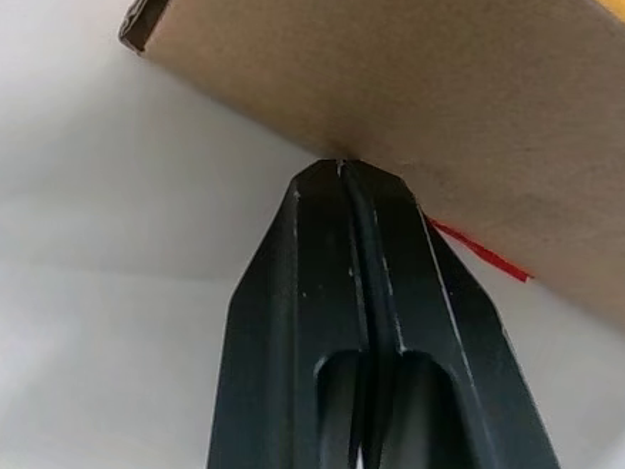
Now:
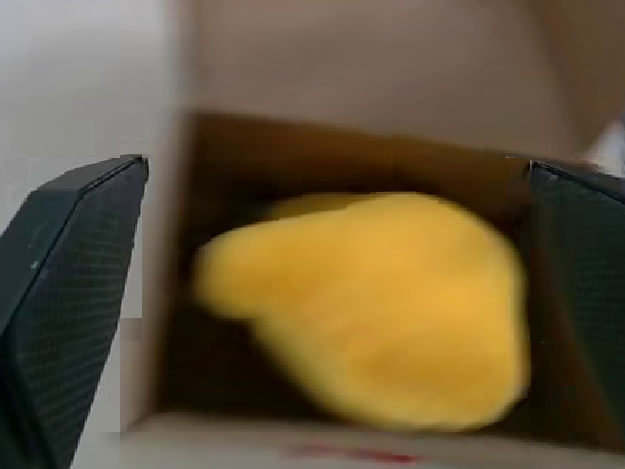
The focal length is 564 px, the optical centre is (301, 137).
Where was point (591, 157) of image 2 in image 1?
out of view
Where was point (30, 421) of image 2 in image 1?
on the gripper
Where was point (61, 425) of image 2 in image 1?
on the gripper
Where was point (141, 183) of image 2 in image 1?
on the gripper
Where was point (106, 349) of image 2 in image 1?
on the gripper
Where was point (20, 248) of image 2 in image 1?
on the gripper
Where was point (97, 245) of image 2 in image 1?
on the gripper
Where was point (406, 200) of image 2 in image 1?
out of view
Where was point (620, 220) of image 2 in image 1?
on the gripper
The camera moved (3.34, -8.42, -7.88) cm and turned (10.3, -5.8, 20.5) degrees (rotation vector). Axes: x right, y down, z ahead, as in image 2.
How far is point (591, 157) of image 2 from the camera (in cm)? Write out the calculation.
In image 1: out of view, so can't triangulate
Depth ≈ 20.5 cm
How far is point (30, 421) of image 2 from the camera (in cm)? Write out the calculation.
In image 1: it moves with the camera, so can't triangulate
Depth ≈ 6.2 cm
